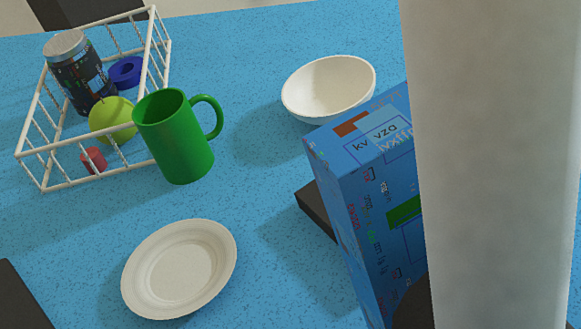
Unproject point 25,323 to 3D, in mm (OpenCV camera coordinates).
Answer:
(-312, 188, 788)

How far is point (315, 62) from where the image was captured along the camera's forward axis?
3.141 ft

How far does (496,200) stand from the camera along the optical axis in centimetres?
32.0

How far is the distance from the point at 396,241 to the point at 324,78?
0.489 meters

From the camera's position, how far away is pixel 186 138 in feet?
2.834

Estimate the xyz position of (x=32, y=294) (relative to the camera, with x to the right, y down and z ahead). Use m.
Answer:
(-0.319, 0.161, 0.827)

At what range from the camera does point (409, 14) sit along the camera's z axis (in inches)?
11.11

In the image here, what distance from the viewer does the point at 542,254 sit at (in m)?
0.348

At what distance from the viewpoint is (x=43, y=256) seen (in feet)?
2.890

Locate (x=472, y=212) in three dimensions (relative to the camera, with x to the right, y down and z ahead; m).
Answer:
(0.088, 0.023, 0.331)

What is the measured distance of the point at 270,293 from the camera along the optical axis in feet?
2.428

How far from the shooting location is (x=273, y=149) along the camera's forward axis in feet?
2.979

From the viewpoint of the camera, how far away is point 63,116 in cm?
109.9

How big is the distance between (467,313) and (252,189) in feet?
1.643

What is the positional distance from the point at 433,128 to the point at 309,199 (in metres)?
0.480

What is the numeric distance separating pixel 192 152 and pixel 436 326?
502 millimetres
